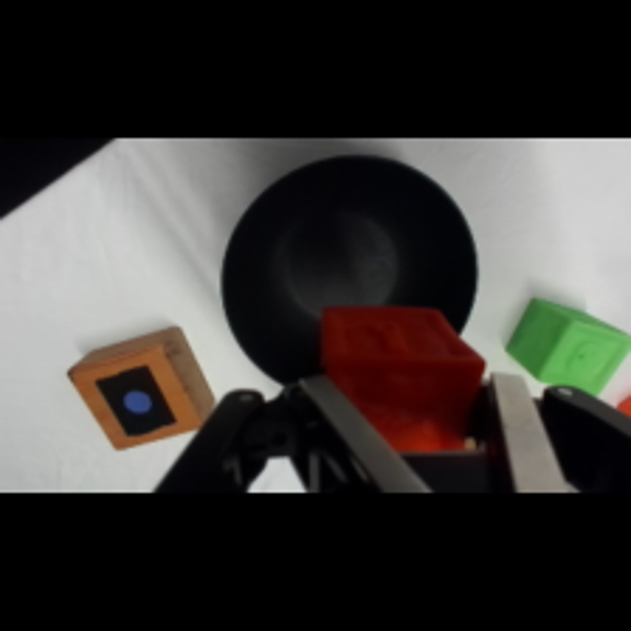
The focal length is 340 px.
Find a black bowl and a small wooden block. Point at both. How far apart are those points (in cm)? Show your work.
Black bowl: pixel (339, 232), depth ≈ 27.4 cm
Small wooden block: pixel (150, 390), depth ≈ 28.2 cm
Gap across the image ≈ 20.2 cm
Depth gap = 28.2 - 27.4 = 0.8 cm
Distance = sqrt(gap across the image^2 + depth gap^2) = sqrt(20.2^2 + 0.8^2) = 20.2 cm
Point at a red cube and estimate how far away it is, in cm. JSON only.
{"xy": [407, 370], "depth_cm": 11.6}
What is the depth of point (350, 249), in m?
0.28
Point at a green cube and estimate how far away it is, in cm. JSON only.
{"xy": [556, 345], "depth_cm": 26.2}
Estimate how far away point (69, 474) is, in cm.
35.8
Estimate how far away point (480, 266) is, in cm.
28.7
